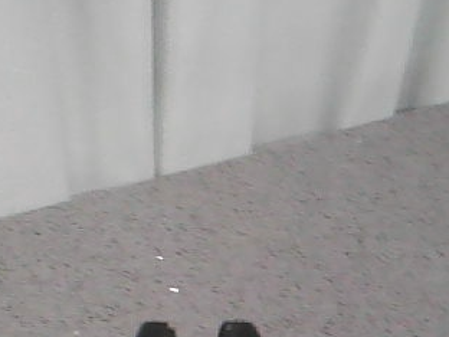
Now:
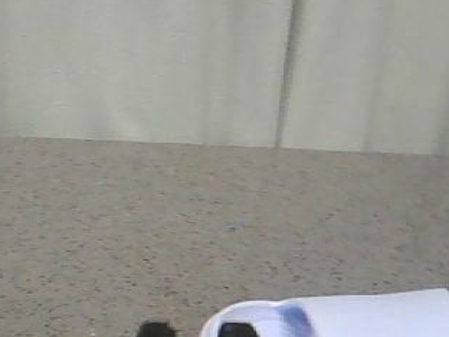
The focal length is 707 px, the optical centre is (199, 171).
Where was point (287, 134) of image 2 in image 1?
[167, 158]
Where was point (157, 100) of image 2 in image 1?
[4, 164]
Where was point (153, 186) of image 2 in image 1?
[29, 307]
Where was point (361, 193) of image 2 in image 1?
[267, 233]
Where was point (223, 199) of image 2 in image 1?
[119, 302]
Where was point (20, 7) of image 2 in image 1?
out of view
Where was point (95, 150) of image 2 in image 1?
out of view
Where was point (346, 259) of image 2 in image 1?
out of view
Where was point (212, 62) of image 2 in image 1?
[64, 107]
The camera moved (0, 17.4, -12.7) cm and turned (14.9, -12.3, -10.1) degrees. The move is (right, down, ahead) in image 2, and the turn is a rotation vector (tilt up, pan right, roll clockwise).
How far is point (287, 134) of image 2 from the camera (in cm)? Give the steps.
Match in image 1: (167, 158)
Lens distortion: small
Without the rotation = (167, 158) rotated by (-14.9, 12.3, 10.1) degrees = (307, 354)
Disparity in y = 354 - 134 = 220 px
Pixels from centre = 354 - 171 = 183 px
Depth = (focal length * move down - pixels from centre * move ahead) / disparity = (707 * 17.4 - 183 * (-12.7)) / 220 = (12301.8 - (-2324.1)) / 220 = 14625.9 / 220 = 66.5 cm
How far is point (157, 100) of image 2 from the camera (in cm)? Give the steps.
Match in image 1: (4, 164)
Lens distortion: small
Without the rotation = (4, 164) rotated by (-14.9, 12.3, 10.1) degrees = (146, 327)
Disparity in y = 327 - 100 = 227 px
Pixels from centre = 327 - 171 = 156 px
Depth = (focal length * move down - pixels from centre * move ahead) / disparity = (707 * 17.4 - 156 * (-12.7)) / 227 = (12301.8 - (-1981.2)) / 227 = 14283 / 227 = 62.9 cm
